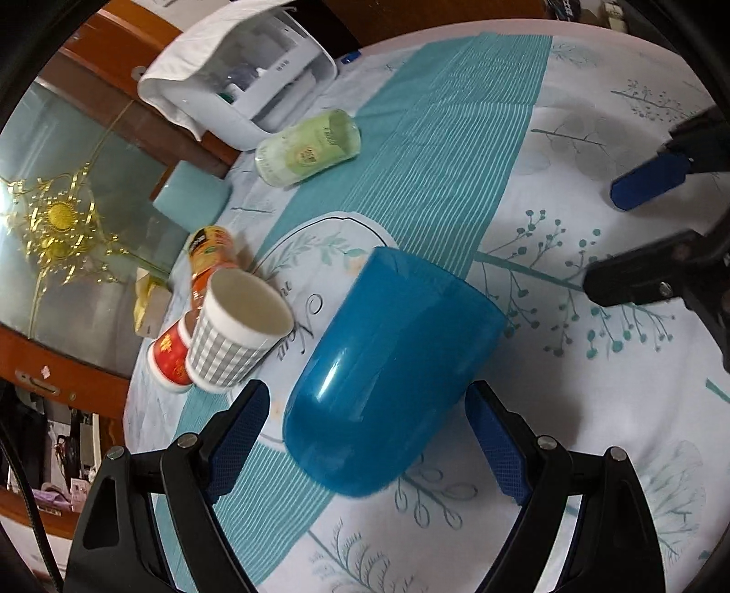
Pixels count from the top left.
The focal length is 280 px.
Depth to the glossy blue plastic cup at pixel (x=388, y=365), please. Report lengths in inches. 3.8
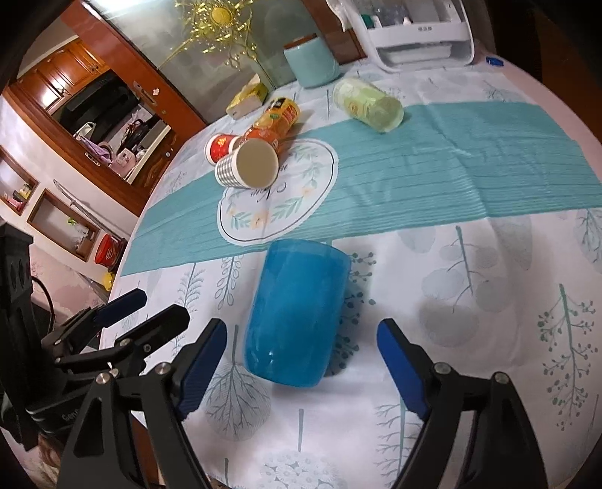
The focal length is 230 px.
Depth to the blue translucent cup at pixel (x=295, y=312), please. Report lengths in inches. 5.7
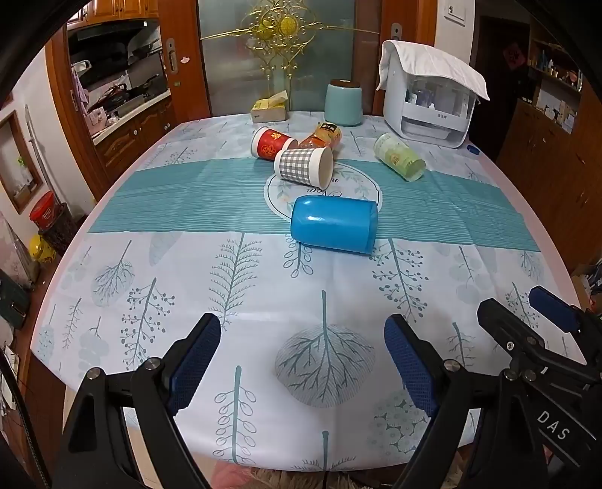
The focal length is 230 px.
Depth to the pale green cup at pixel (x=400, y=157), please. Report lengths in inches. 15.2
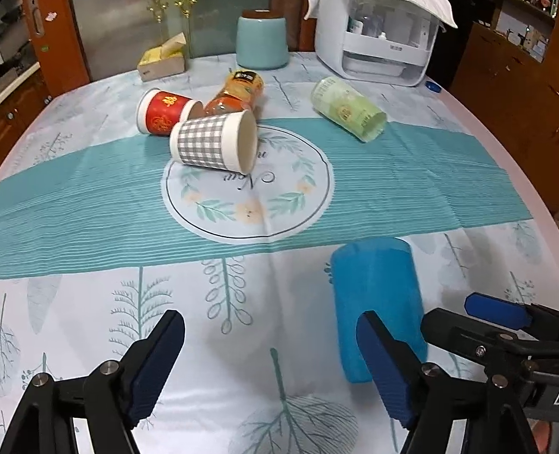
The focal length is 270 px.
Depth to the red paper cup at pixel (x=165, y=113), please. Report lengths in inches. 11.7
